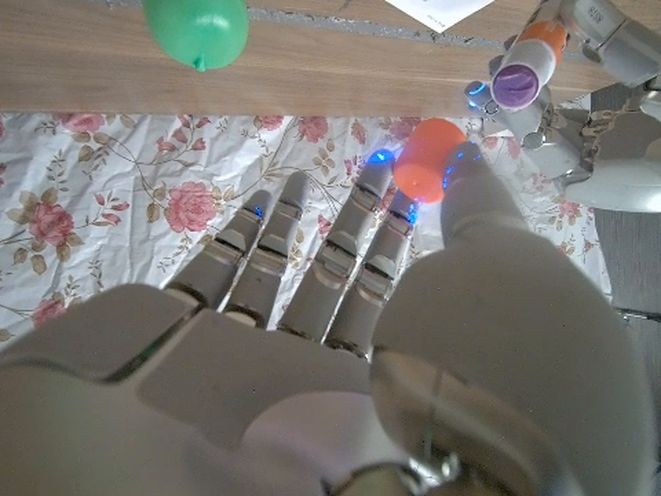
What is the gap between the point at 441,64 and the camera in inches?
18.12

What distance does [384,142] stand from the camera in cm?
65.3

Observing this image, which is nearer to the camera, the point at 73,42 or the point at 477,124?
the point at 73,42

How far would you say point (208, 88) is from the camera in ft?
1.41

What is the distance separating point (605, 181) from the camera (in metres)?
0.21

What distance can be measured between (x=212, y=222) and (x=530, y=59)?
1.590 ft

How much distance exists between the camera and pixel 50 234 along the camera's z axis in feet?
1.46

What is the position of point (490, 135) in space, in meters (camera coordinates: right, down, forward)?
(0.399, -0.257, 0.781)

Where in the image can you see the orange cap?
(428, 156)

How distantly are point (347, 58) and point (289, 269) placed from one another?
327 mm

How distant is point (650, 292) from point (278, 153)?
2.02 metres

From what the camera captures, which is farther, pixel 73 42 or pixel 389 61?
pixel 389 61

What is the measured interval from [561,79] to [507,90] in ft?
1.90

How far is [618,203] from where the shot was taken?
8.40 inches

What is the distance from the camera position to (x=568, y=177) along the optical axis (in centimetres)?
22.0

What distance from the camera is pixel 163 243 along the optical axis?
50.1cm

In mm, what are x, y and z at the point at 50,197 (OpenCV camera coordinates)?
(-407, -67, 446)
